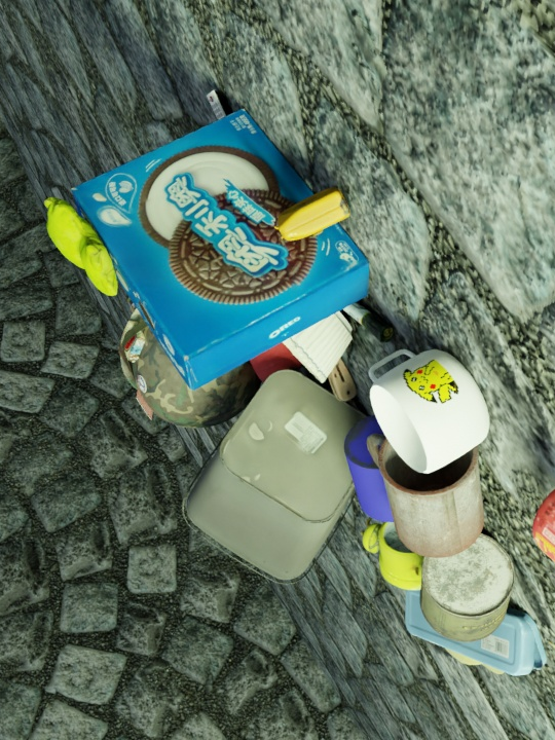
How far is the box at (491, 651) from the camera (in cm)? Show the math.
Edge pixels: (404, 621), (544, 648)
Real span: about 15.7 cm
Span in pixels = sqrt((544 - 404)^2 + (648 - 621)^2) = 143 px
Focal length: about 940 px
Distance = focal length * real span / span in pixels = 940 * 15.7 / 143 = 103.2 cm
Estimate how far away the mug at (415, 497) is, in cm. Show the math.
Edge pixels: (367, 439), (474, 542)
Real span: about 13.9 cm
Span in pixels = sqrt((474 - 367)^2 + (542 - 439)^2) = 149 px
Distance = focal length * real span / span in pixels = 940 * 13.9 / 149 = 87.7 cm
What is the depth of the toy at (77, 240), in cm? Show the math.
Edge pixels: (45, 207), (117, 279)
Real span: about 9.5 cm
Span in pixels = sqrt((117 - 45)^2 + (279 - 207)^2) = 102 px
Distance = focal length * real span / span in pixels = 940 * 9.5 / 102 = 87.5 cm
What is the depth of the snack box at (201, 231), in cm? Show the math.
Edge pixels: (134, 304), (340, 191)
Real span: about 22.5 cm
Span in pixels = sqrt((340 - 134)^2 + (304 - 191)^2) = 235 px
Distance = focal length * real span / span in pixels = 940 * 22.5 / 235 = 90.0 cm
